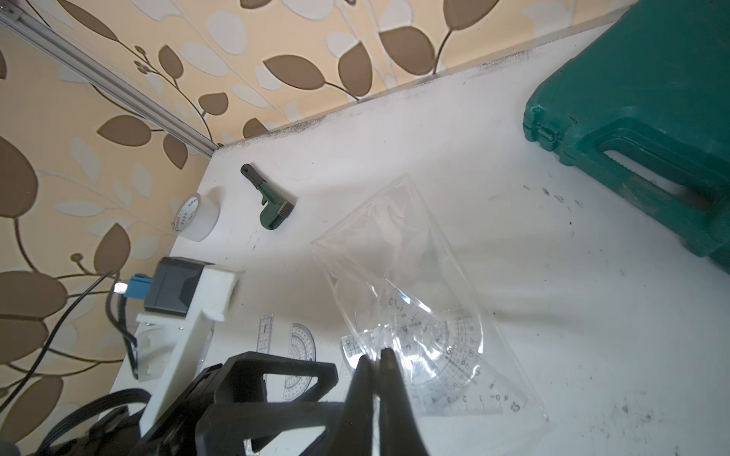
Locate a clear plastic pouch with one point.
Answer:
(395, 252)

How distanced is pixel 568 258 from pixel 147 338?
352mm

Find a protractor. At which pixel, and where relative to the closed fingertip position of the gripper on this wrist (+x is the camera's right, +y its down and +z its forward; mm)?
(446,339), offset (79, 63, 173)

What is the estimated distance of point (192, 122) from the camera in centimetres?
67.4

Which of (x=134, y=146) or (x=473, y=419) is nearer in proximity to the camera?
(x=473, y=419)

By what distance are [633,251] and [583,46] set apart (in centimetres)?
25.2

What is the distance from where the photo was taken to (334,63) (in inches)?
18.18

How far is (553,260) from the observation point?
251mm

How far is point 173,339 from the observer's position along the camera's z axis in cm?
17.7

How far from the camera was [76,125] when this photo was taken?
54.3 centimetres

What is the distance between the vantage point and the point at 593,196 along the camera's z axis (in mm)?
255

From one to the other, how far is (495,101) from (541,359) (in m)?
0.297

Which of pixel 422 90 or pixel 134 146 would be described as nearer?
pixel 422 90

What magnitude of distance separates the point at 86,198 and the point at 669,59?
37.15 inches

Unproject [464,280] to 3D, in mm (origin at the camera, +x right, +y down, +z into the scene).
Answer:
(104, 59, 283)

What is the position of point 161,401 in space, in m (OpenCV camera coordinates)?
(-0.127, 0.100, 0.154)

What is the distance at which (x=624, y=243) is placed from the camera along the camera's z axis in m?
0.230

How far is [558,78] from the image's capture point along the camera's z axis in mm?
259

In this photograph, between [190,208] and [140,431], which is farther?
[190,208]
